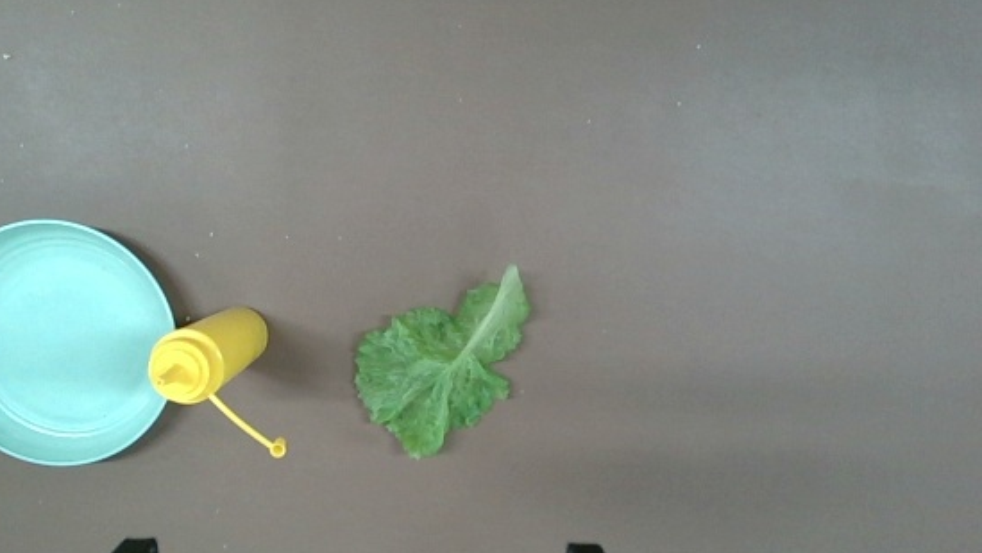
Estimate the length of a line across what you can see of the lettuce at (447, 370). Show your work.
Actual span ≈ 13.7 cm
Edges: (366, 407), (519, 338)
Span in the image = √((519 - 366)² + (407 - 338)²) = 168 px
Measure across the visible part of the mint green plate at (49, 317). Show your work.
Actual span ≈ 19.7 cm
Edges: (34, 463), (62, 223)
Span in the image = √((62 - 34)² + (463 - 223)²) = 242 px
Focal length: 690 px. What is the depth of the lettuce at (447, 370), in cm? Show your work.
Depth = focal length · actual span / span in the image = 690 · 13.7 / 168 = 56.3 cm
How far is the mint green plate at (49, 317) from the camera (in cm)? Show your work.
Depth = focal length · actual span / span in the image = 690 · 19.7 / 242 = 56.2 cm
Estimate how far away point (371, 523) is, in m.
0.591
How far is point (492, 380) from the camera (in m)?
0.563
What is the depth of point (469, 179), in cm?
55.3
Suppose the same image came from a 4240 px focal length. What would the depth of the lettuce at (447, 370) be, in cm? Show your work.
Depth = focal length · actual span / span in the image = 4240 · 13.7 / 168 = 345.8 cm
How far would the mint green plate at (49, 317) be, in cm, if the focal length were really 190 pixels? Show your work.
Depth = focal length · actual span / span in the image = 190 · 19.7 / 242 = 15.5 cm
